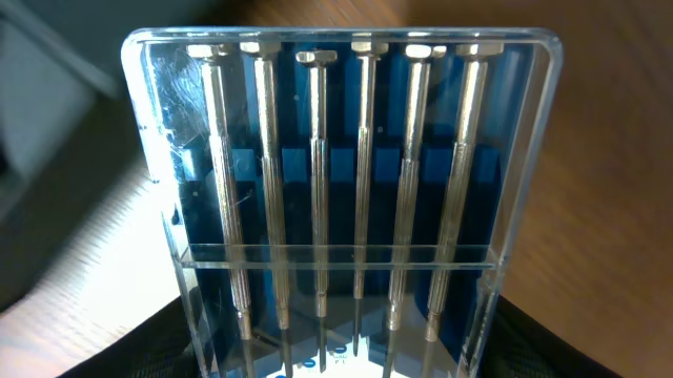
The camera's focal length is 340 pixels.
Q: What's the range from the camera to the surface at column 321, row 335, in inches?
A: ~3.9 inches
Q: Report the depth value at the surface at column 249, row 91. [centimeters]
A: ~7.5 centimeters
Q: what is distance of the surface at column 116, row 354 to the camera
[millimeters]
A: ~60 millimeters
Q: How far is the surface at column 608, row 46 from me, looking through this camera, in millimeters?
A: ~175 millimeters
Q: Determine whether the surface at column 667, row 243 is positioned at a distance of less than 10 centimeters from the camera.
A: no
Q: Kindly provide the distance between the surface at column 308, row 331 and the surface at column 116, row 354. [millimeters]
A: ~52 millimeters
